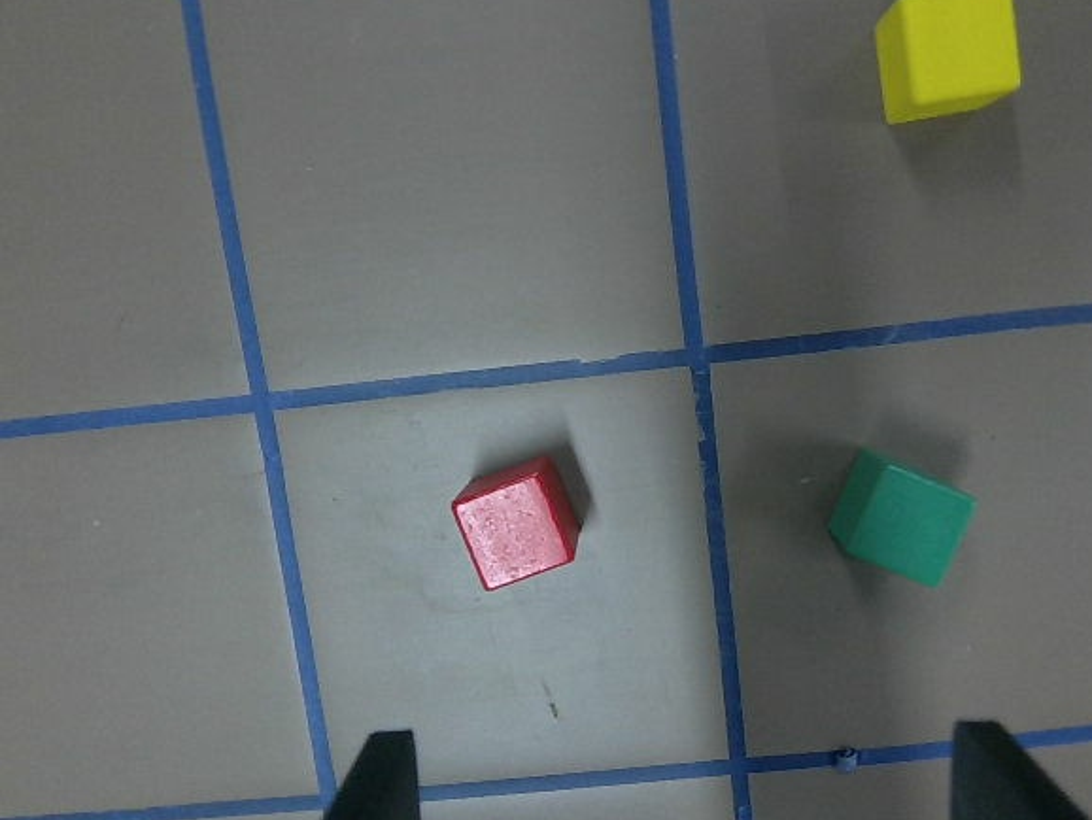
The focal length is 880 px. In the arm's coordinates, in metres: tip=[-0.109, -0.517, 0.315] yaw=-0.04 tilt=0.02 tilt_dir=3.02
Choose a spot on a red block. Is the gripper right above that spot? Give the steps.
Red block: pixel (518, 526)
Spot straight below the gripper: (650, 470)
Error right in the picture: about -0.067 m
Error up in the picture: about -0.020 m
Picture right, in the arm's axes = (cos(yaw), sin(yaw)) = (cos(-0.04), sin(-0.04)) = (0.999, -0.040)
Picture up, in the arm's axes = (-sin(yaw), cos(yaw)) = (0.040, 0.999)
Move = error right * picture right + error up * picture up = -0.067 * (0.999, -0.040) + (-0.020) * (0.040, 0.999) = (-0.068, -0.017) m
New position = tip + move = (-0.109, -0.517) + (-0.068, -0.017) = (-0.177, -0.534) m
Length of the move = sqrt((-0.068)^2 + (-0.017)^2) = 0.070 m
Lined up (within 0.02 m)? 0.070 >= 0.02, so no
